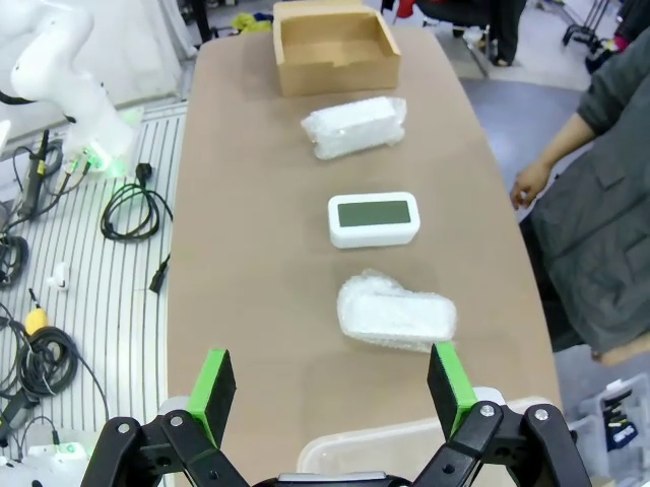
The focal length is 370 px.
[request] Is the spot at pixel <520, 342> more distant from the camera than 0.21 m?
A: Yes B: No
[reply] A
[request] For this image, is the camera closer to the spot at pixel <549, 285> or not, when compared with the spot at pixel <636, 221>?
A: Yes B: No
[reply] B
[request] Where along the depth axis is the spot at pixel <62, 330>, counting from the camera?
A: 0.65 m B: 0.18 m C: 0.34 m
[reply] A
